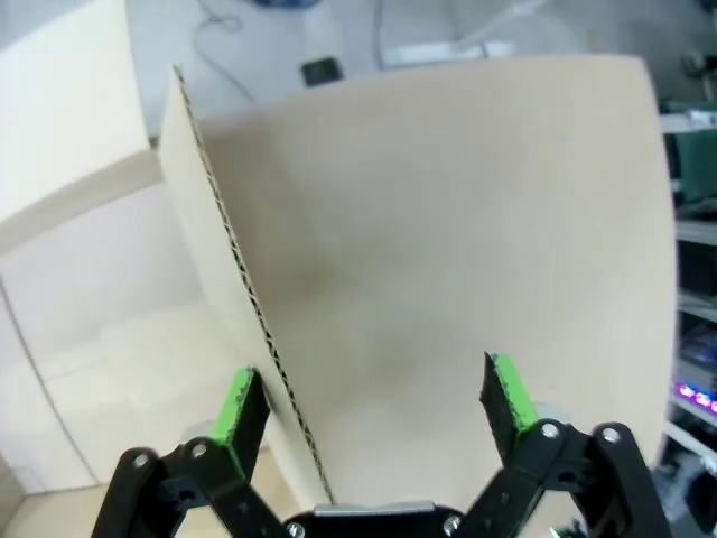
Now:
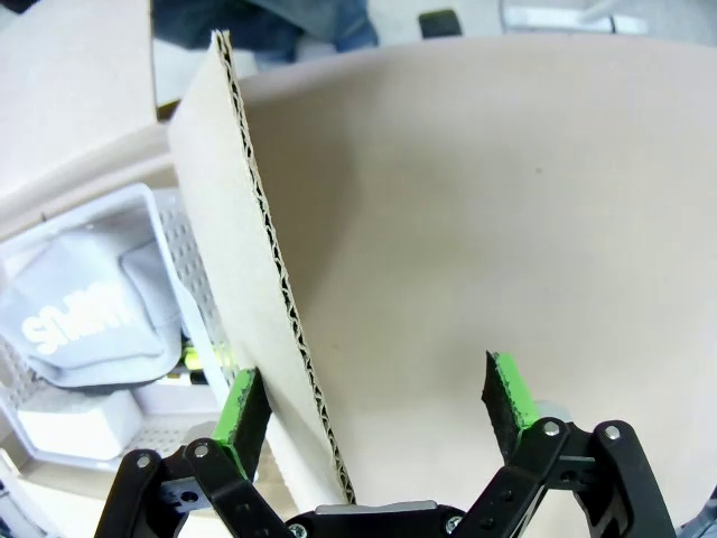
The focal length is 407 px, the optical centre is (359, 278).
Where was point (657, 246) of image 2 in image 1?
[551, 221]
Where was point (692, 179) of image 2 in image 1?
[572, 163]
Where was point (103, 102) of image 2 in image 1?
[95, 135]
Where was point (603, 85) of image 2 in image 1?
[488, 100]
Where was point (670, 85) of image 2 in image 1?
[543, 91]
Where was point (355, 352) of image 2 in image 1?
[315, 357]
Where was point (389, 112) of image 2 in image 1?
[319, 143]
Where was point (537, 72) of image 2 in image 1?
[434, 97]
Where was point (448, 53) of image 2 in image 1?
[363, 89]
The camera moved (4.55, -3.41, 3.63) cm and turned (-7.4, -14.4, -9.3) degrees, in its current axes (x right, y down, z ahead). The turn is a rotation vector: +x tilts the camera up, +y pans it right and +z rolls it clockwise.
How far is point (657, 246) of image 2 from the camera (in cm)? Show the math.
Match in image 1: (551, 221)
Lens distortion: too large to triangulate
Depth by eye ≈ 25.6 cm
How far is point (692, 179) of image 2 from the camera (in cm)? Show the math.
Match in image 1: (572, 163)
Lens distortion: too large to triangulate
Depth by eye ≈ 23.5 cm
